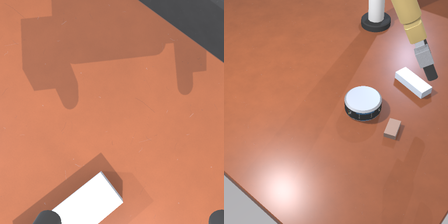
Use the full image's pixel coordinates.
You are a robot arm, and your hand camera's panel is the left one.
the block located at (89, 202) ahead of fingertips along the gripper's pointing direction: 6.9 centimetres
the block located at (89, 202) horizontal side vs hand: left
